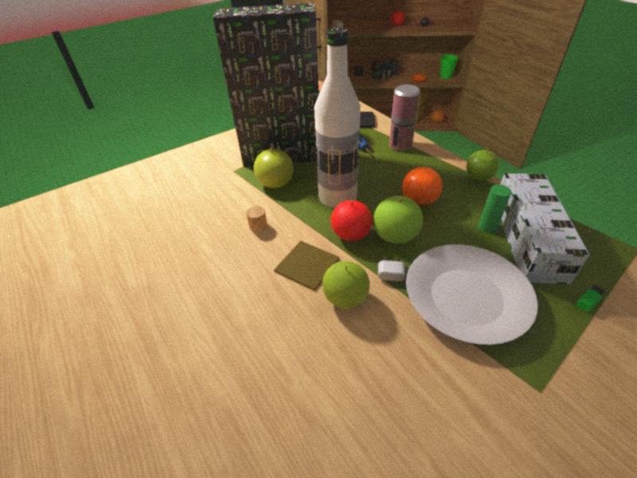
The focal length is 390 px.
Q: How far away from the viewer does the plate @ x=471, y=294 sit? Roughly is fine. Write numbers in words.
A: Fifty-eight centimetres
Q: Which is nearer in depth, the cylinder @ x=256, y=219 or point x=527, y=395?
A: Point x=527, y=395
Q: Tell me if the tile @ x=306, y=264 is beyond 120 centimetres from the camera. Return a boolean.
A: False
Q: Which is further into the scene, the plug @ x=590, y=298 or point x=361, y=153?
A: Point x=361, y=153
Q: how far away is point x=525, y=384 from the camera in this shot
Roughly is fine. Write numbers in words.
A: Forty-nine centimetres
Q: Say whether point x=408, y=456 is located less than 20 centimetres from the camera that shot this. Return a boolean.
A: False
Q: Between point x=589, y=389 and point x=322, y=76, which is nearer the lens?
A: Point x=589, y=389
